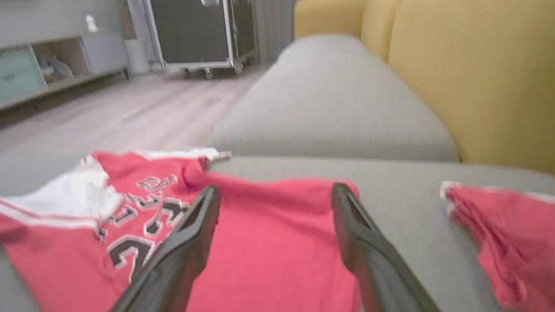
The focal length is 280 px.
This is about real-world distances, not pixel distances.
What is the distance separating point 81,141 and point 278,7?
267.0 cm

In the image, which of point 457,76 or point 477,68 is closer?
point 477,68

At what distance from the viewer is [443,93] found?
72.6 centimetres

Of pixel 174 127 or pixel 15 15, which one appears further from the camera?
pixel 15 15

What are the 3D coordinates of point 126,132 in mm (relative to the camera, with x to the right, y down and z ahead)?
(-879, -136, 1594)

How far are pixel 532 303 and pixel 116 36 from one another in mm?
3211

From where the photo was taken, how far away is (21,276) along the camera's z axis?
0.231 m

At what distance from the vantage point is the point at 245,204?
11.41 inches

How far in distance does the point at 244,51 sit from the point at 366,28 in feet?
4.092

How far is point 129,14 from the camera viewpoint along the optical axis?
2953 mm

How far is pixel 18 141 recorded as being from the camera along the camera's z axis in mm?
1537

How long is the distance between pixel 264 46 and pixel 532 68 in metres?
3.330

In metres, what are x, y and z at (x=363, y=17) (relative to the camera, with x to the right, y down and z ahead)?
(0.720, -1.157, 2.384)

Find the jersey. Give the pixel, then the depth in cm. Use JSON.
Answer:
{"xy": [260, 271], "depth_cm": 22.2}

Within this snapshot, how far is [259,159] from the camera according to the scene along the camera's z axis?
43.7 centimetres

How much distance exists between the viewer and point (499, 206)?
241mm

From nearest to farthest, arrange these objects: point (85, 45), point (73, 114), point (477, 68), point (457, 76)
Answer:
point (477, 68), point (457, 76), point (73, 114), point (85, 45)

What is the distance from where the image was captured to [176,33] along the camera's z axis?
2514 mm
